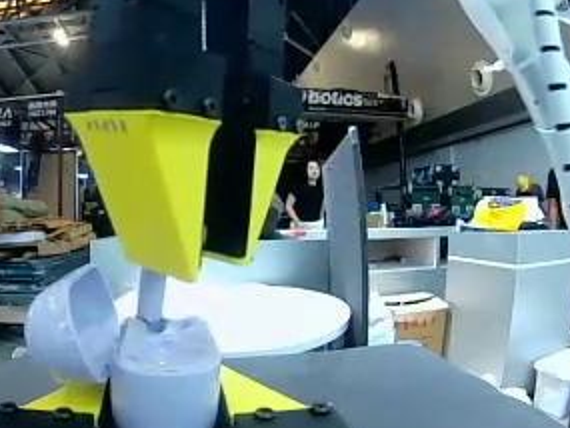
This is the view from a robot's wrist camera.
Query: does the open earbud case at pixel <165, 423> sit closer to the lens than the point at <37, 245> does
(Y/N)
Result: Y
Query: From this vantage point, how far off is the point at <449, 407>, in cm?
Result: Depth: 44.7 cm.
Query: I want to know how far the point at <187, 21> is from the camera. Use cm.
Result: I'd estimate 7.4 cm.
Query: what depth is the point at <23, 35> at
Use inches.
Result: Depth: 174.1 in.
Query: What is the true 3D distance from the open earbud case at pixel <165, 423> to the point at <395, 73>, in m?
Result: Estimated: 5.719 m.
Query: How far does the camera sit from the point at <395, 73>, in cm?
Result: Depth: 526.0 cm.
